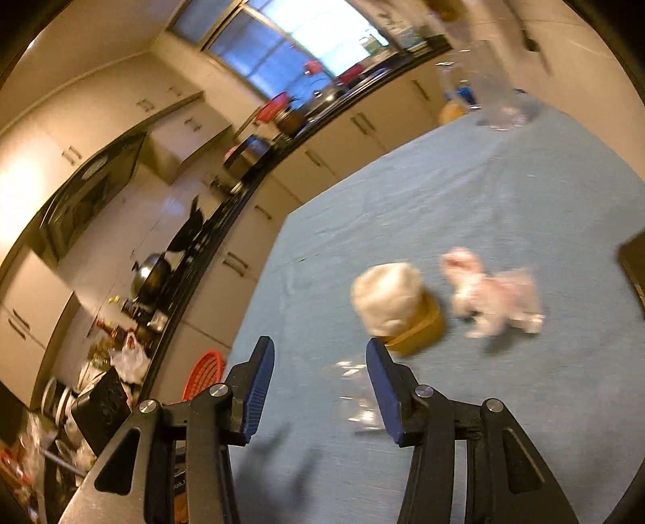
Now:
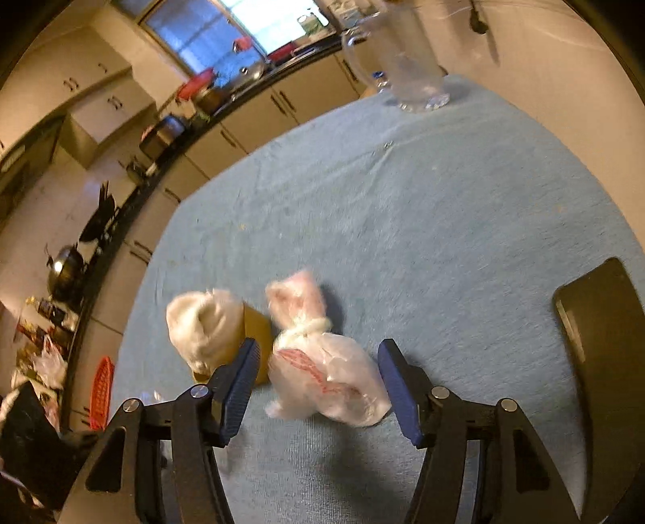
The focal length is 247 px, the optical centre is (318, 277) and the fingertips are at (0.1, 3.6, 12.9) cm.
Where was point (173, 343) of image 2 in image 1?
[362, 309]
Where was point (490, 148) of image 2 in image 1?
[577, 160]
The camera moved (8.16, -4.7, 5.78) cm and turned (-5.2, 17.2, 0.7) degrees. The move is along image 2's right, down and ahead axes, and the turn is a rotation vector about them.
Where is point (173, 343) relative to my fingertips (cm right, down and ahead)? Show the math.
In image 1: (362, 309)
Lens distortion: too large to triangulate
Estimated depth ≈ 13.8 cm
Right of the camera ≈ -9.5 cm
Down from the camera ≈ 4.3 cm
Offset = (right, down, depth) - fingertips = (-9.5, 4.3, 13.8) - (0.1, 3.6, 12.9) = (-9.6, 0.7, 0.9) cm
Would closing now pinch that exact spot? no
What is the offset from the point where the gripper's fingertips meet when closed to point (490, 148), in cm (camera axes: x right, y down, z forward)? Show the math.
In image 1: (577, 160)
Lens distortion: too large to triangulate
Estimated depth ≈ 16.4 cm
Right of the camera ≈ 16.1 cm
Down from the camera ≈ -12.1 cm
Offset = (right, down, depth) - fingertips = (16.1, -12.1, 16.4) - (0.1, 3.6, 12.9) = (16.0, -15.7, 3.5) cm
Would closing now pinch that exact spot? no
